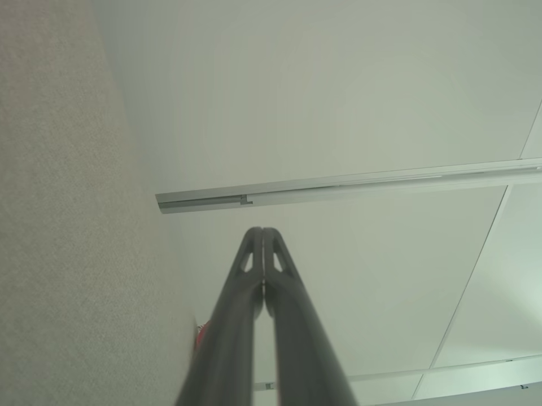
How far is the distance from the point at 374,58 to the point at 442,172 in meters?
0.36

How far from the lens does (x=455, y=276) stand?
3.110 ft

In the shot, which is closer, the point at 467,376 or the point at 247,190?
the point at 247,190

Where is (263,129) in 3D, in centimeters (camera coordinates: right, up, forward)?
(-1.6, 17.2, 65.9)

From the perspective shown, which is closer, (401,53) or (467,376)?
(401,53)

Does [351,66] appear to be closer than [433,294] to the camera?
Yes

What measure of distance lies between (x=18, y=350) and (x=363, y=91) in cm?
68.6

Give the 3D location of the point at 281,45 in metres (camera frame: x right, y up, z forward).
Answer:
(0.022, 0.321, 0.572)

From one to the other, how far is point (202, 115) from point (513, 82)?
715 mm

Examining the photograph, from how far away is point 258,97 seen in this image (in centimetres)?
62.0

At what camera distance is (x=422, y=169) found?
72.6cm

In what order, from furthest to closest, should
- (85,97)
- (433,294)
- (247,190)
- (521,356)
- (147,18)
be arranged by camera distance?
(521,356) > (433,294) > (247,190) > (147,18) > (85,97)

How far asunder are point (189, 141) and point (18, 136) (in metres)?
0.49

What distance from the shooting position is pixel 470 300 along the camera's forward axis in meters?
1.01

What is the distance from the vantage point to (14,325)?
0.15 m

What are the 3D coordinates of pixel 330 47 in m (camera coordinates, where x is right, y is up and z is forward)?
(0.123, 0.322, 0.580)

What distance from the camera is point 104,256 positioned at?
257 millimetres

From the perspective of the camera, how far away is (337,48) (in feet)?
1.91

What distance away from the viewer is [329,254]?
0.87m

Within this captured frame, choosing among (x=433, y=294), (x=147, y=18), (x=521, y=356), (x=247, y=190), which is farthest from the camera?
(x=521, y=356)

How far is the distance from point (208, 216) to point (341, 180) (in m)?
0.38

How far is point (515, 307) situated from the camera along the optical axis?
1060mm

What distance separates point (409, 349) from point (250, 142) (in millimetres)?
1132
